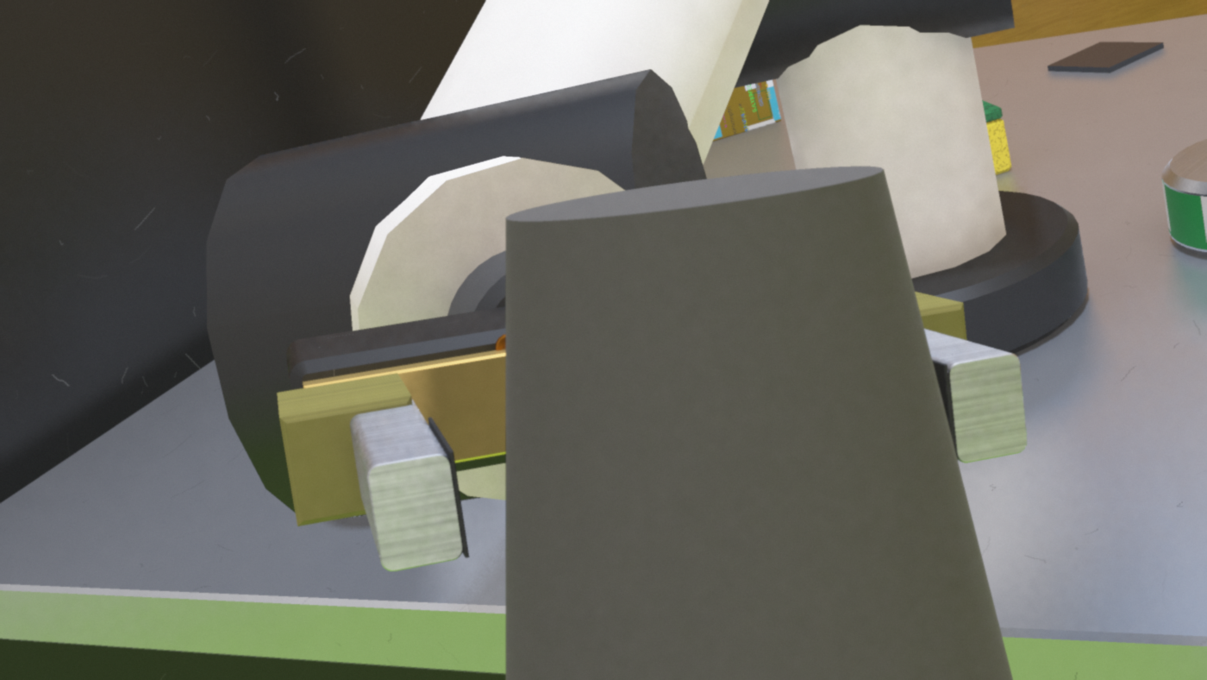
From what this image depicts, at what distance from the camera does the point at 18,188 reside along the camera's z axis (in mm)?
854

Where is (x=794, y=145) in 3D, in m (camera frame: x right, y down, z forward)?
(0.082, -0.083, 0.679)

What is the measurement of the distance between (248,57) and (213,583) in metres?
0.465

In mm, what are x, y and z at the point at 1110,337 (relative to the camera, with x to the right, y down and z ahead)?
(206, -1, 643)

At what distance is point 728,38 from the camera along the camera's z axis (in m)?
0.487

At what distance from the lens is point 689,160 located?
456 millimetres

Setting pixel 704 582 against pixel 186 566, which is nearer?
pixel 704 582

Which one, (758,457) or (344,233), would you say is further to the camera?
(344,233)

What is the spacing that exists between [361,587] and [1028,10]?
336.3cm

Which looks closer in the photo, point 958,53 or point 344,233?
point 344,233

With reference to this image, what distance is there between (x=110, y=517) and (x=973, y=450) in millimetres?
585

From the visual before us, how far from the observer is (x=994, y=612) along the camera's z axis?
0.719 feet

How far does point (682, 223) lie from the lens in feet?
0.632

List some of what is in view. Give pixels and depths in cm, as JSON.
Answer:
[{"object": "tile", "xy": [1105, 57], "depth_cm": 103.2}]

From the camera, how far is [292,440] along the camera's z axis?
10.20 inches

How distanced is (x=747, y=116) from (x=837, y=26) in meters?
0.482

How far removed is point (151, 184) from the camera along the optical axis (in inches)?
36.84

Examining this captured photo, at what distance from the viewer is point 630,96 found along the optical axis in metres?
0.403
